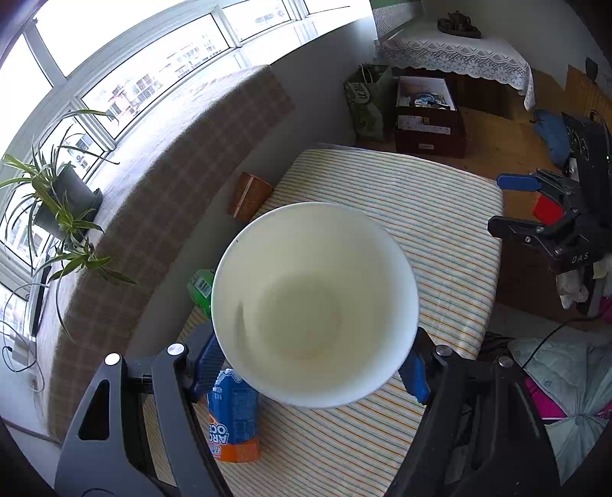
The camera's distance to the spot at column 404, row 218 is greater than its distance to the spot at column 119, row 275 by 4.3 inches.
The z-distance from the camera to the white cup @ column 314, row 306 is 3.5 inches.
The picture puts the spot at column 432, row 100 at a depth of 24.0 inches.
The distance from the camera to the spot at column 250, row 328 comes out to 3.2 inches.
